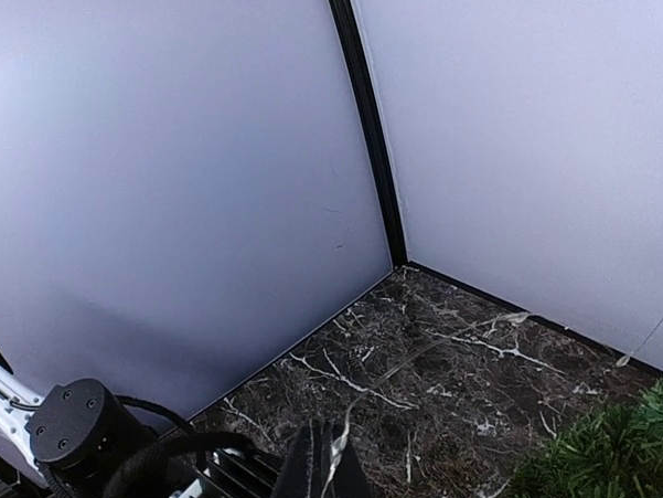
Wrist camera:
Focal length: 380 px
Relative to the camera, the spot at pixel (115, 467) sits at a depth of 139 mm.
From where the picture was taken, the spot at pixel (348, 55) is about 684 mm away.
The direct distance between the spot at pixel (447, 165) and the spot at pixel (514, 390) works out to 424 mm.
